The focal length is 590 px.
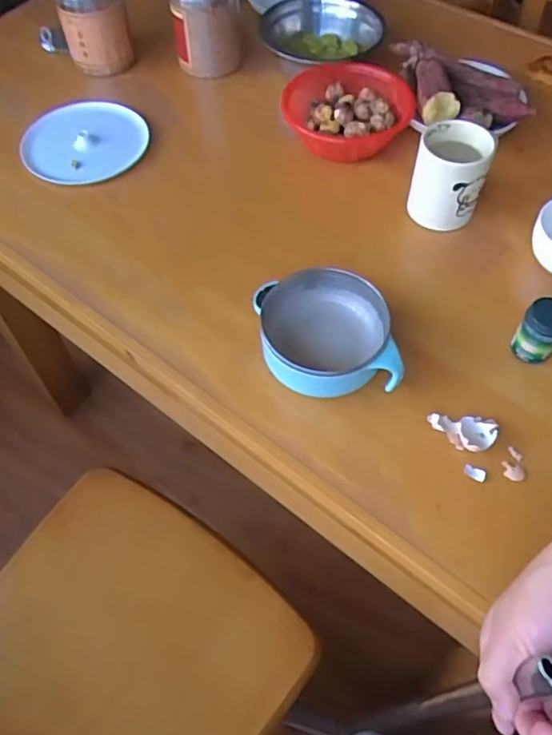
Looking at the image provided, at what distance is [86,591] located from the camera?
78.1 cm

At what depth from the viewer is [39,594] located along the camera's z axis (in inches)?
30.44

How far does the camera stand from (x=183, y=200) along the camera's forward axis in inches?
30.13

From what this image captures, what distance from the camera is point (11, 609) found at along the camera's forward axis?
76.3cm

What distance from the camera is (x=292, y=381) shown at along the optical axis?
57.7cm

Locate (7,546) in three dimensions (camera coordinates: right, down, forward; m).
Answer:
(-0.577, 0.386, 1.265)

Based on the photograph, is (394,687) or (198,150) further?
(394,687)

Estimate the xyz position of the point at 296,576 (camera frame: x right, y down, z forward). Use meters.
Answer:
(0.045, 0.457, 1.286)

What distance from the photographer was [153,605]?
0.787 meters

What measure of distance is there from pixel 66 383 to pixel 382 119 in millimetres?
975

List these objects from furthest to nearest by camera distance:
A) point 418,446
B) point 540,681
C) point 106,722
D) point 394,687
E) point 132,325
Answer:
point 394,687, point 106,722, point 132,325, point 418,446, point 540,681

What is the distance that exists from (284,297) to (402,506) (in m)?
0.239

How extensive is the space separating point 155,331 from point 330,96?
1.505ft

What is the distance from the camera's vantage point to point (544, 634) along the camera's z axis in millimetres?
353

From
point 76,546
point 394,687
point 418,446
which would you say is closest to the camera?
point 418,446

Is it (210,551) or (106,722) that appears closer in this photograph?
(106,722)

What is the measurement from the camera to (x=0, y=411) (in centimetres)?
149.3

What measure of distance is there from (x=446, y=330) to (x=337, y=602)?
817mm

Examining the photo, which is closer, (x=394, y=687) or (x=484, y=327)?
(x=484, y=327)

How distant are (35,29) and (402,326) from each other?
797mm

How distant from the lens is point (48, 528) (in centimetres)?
82.2

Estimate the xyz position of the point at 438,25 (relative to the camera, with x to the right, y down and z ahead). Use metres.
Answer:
(0.307, -0.647, 1.114)

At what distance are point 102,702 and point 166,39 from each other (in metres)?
1.101
